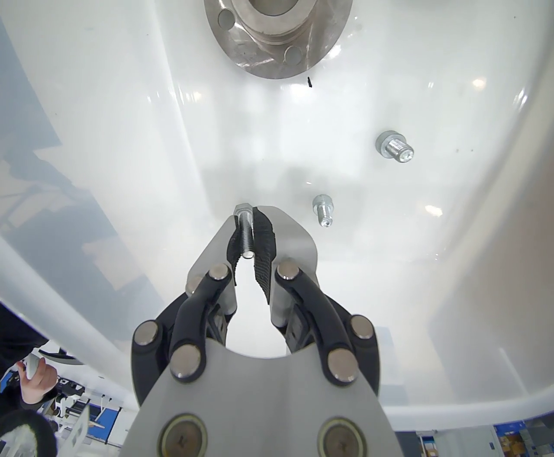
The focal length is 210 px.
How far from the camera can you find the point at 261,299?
212 millimetres

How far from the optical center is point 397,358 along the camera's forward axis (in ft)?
0.854

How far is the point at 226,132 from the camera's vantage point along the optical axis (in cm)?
11.2

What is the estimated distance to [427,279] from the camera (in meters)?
0.166

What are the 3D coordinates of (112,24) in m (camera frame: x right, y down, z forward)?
(-0.069, -0.088, 0.086)

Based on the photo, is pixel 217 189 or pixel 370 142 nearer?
pixel 370 142

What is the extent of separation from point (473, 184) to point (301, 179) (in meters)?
0.103

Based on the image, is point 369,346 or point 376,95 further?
point 376,95

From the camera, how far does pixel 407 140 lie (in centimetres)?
10.5

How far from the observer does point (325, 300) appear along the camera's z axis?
7.6cm

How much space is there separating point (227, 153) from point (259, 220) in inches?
1.68

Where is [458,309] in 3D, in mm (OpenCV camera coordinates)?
(178, 83, 178)

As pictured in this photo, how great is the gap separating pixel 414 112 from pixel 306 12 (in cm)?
7.0

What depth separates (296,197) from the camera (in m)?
0.133

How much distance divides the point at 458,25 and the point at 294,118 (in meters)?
0.078

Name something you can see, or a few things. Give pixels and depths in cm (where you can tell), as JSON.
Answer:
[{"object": "round grey metal flange", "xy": [278, 39], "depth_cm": 7.2}, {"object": "short silver bolt", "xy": [322, 209], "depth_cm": 12.6}, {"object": "shallow white plastic tray", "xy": [87, 151]}]

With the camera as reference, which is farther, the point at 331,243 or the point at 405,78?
the point at 331,243

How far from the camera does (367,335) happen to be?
0.221ft
